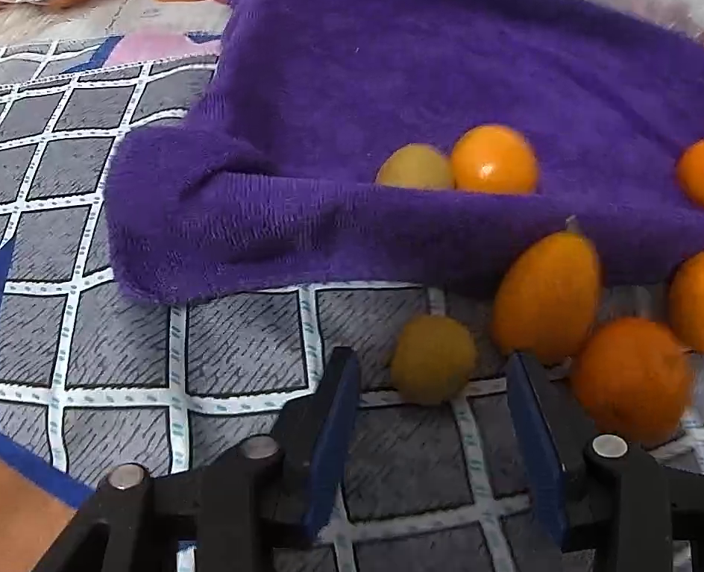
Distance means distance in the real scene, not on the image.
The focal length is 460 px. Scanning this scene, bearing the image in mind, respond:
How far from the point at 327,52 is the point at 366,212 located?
12.8 cm

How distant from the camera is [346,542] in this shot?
0.342 feet

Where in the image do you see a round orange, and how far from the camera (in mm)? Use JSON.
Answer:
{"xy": [632, 379], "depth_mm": 108}

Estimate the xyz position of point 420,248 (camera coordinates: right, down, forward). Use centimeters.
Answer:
(2.0, -1.1, 13.3)

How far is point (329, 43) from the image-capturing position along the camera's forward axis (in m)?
0.209

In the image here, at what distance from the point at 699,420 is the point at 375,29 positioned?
247 millimetres

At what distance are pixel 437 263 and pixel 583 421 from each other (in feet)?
0.229

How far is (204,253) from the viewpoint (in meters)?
0.123

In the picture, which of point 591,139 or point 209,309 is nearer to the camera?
point 209,309

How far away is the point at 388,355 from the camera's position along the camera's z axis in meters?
0.136

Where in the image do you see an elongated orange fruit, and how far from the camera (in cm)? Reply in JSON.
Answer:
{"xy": [546, 297], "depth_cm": 12.0}

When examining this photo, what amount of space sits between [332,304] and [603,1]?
0.327 meters

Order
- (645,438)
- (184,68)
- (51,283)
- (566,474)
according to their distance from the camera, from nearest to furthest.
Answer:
(566,474) → (645,438) → (51,283) → (184,68)

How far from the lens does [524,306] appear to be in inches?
4.83

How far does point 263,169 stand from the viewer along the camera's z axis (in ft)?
0.417

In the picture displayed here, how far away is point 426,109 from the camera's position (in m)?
0.196

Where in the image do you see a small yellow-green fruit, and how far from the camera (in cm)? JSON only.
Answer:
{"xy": [434, 358], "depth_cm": 12.0}

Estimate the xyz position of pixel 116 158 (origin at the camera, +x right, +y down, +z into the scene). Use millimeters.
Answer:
(-66, -32, 110)

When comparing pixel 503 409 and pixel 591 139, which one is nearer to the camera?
pixel 503 409

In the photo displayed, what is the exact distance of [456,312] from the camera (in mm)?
145
